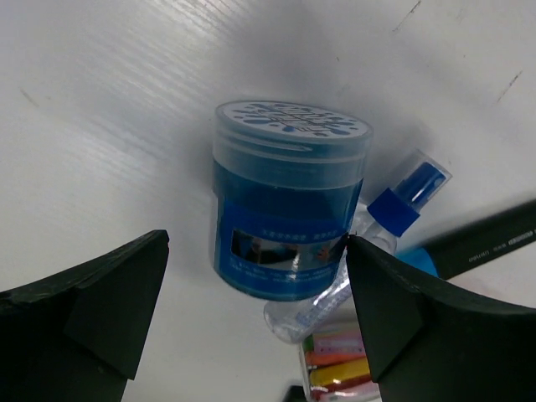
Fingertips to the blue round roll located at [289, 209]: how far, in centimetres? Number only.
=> 3.7
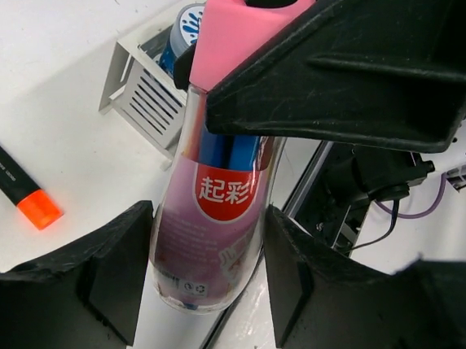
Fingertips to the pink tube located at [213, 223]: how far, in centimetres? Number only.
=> 3.0
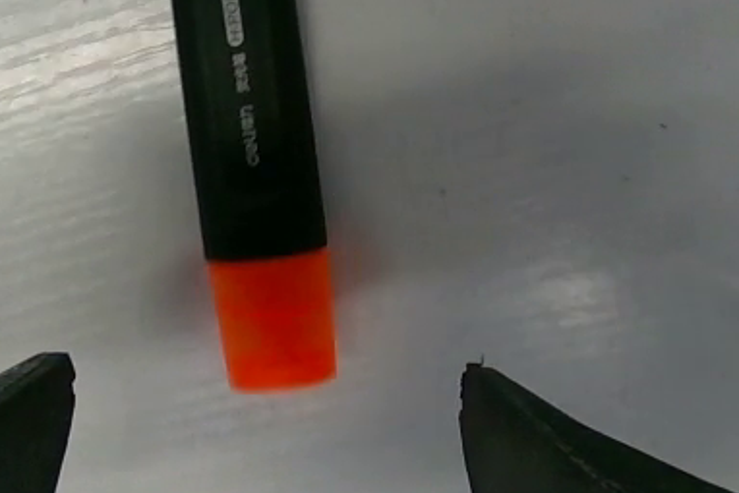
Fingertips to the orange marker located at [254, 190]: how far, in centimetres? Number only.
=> 4.0
